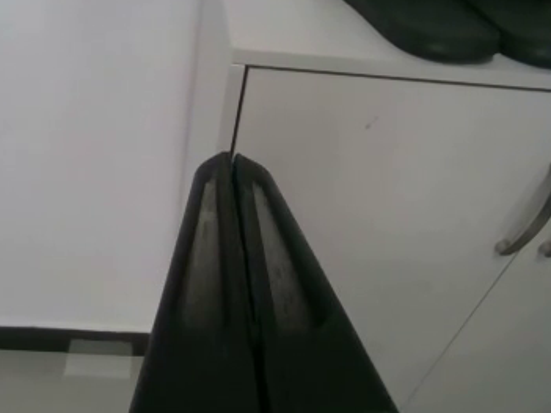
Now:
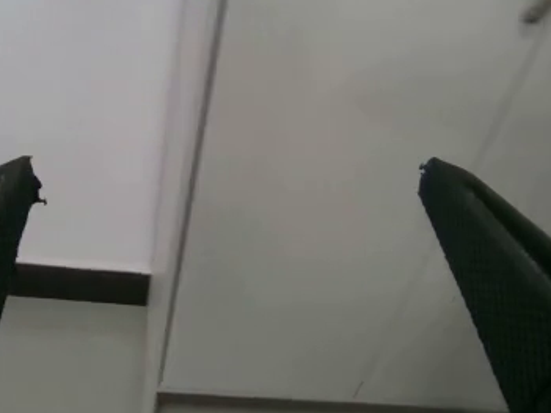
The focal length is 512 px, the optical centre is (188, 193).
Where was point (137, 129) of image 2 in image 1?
[149, 226]
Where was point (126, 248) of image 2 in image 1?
[143, 312]
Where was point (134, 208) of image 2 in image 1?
[149, 283]
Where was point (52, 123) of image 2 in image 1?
[70, 223]
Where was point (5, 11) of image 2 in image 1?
[20, 140]
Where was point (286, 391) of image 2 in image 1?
out of view
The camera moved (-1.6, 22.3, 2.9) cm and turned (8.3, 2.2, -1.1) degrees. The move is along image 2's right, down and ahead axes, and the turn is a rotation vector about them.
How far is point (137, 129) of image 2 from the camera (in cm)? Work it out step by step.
In image 1: (149, 226)
Lens distortion: small
Corrected for the turn = (149, 226) rotated by (-8.3, -2.2, 1.1) degrees = (127, 301)
Shift in y = 301 - 129 = 172 px
Pixels from centre = 301 - 193 = 108 px
Depth = (focal length * move down - pixels from centre * move ahead) / shift = (512 * 22.3 - 108 * 2.9) / 172 = (11417.6 - 313.2) / 172 = 11104.4 / 172 = 64.6 cm
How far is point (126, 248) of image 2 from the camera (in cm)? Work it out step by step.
In image 1: (143, 312)
Lens distortion: small
Corrected for the turn = (143, 312) rotated by (-8.3, -2.2, 1.1) degrees = (117, 393)
Shift in y = 393 - 248 = 145 px
Pixels from centre = 393 - 193 = 200 px
Depth = (focal length * move down - pixels from centre * move ahead) / shift = (512 * 22.3 - 200 * 2.9) / 145 = (11417.6 - 580) / 145 = 10837.6 / 145 = 74.7 cm
